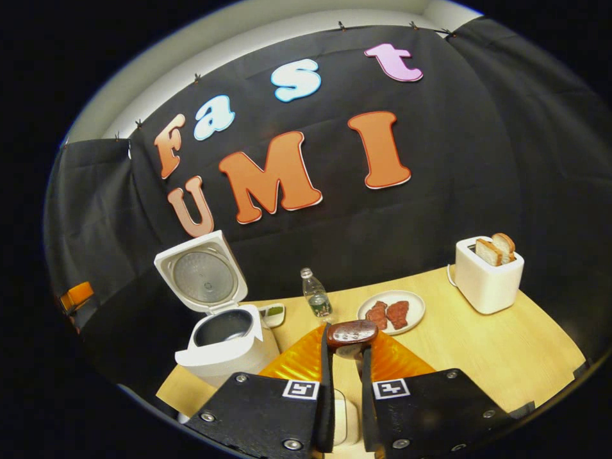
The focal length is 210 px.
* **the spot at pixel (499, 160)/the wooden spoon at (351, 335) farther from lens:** The spot at pixel (499, 160)
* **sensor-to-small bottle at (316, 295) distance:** 0.55m
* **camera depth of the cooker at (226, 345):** 0.33m
